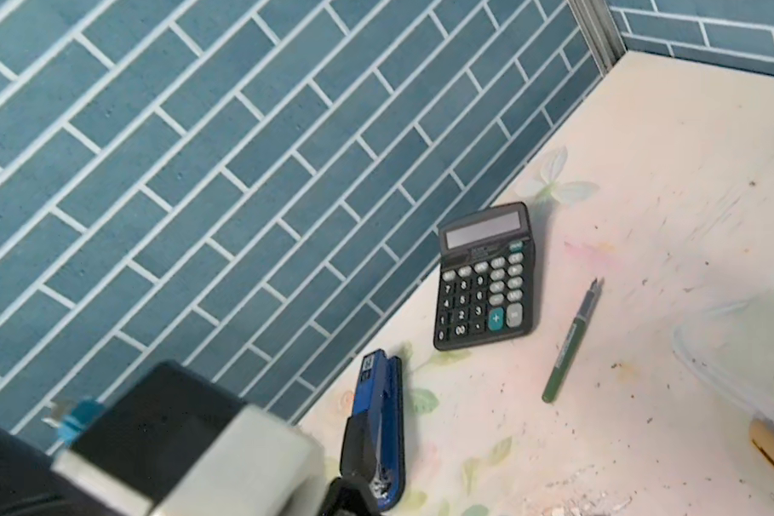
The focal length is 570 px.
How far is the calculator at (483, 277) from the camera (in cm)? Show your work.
True size ≈ 14.6 cm
Edge pixels: (482, 211), (485, 342)
Size in pixels = √((485 − 482)² + (342 − 211)²) = 131 px
Depth = focal length × true size ÷ size in pixels = 570 × 14.6 ÷ 131 = 63.5 cm
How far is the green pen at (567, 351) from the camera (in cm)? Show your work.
True size ≈ 12.6 cm
Edge pixels: (545, 402), (600, 278)
Size in pixels = √((600 − 545)² + (402 − 278)²) = 136 px
Depth = focal length × true size ÷ size in pixels = 570 × 12.6 ÷ 136 = 52.8 cm
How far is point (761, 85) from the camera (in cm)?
61.3
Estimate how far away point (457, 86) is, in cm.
72.0
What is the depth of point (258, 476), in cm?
11.1
